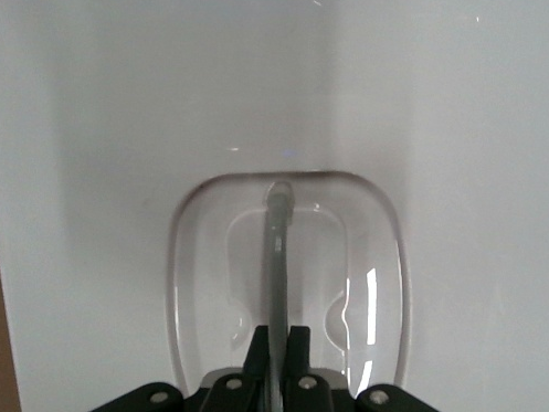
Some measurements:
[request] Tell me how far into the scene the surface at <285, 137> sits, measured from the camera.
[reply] 16.1 centimeters
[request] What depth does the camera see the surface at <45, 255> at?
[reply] 18.1 centimeters
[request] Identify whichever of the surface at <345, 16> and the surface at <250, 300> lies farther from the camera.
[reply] the surface at <250, 300>
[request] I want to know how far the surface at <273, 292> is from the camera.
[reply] 16.5 centimeters
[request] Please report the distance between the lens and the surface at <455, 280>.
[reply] 16.8 centimeters
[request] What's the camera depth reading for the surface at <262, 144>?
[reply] 16.2 centimeters
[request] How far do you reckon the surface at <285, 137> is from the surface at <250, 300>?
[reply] 6.8 centimeters
